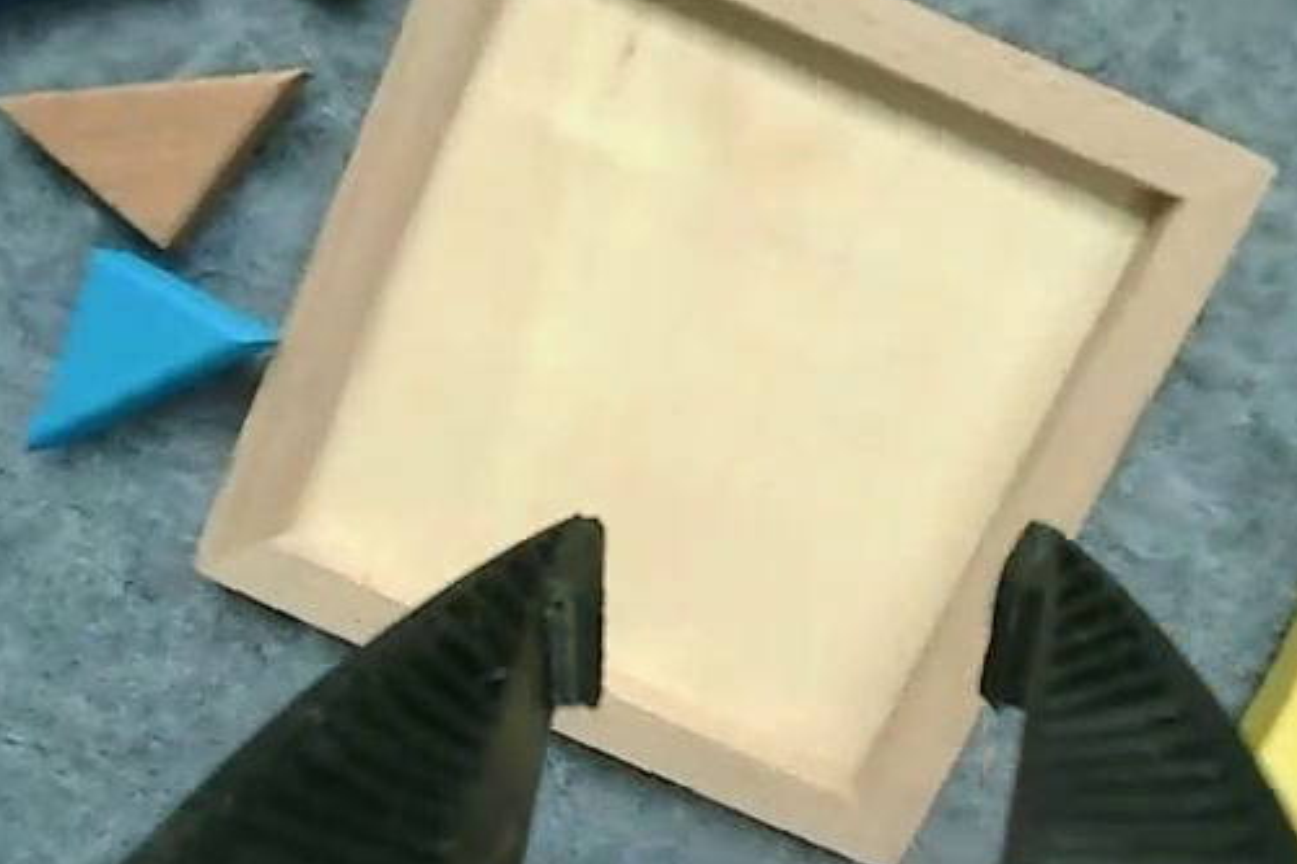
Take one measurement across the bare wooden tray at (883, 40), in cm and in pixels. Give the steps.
Physical size ~ 11.7 cm
Opposite edges: (338, 192), (1081, 520)
Size in pixels = sqrt((1081 - 338)**2 + (520 - 192)**2) = 812 px
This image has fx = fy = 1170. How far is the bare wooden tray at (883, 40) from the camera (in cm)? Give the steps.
Depth = focal length * physical size / size in pixels = 1170 * 11.7 / 812 = 16.9 cm
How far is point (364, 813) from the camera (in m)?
0.084
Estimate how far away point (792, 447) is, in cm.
17.7
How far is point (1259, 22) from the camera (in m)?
0.164
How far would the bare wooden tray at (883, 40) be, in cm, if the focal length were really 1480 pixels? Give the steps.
Depth = focal length * physical size / size in pixels = 1480 * 11.7 / 812 = 21.3 cm
